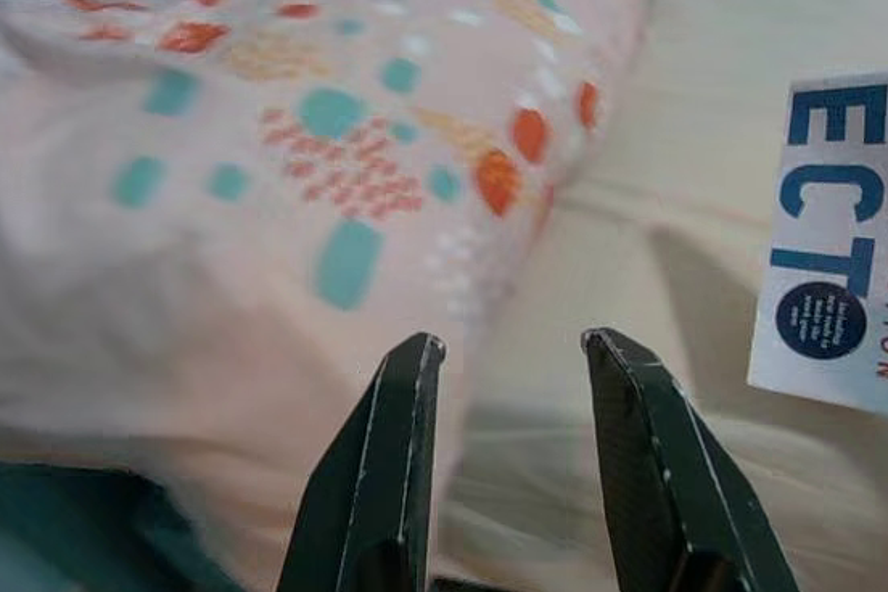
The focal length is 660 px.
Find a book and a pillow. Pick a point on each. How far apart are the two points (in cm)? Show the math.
Book: at (882, 245), depth ≈ 26.6 cm
Pillow: at (224, 166), depth ≈ 27.6 cm
Offset across the image ≈ 27.3 cm
Depth offset = 27.6 - 26.6 = 1.0 cm
Straight-line distance = √(offset across the image² + depth offset²) = √(27.3² + 1.0²) = 27.3 cm
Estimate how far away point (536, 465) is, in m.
0.35
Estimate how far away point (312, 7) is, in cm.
36.5
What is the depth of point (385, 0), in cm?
38.5
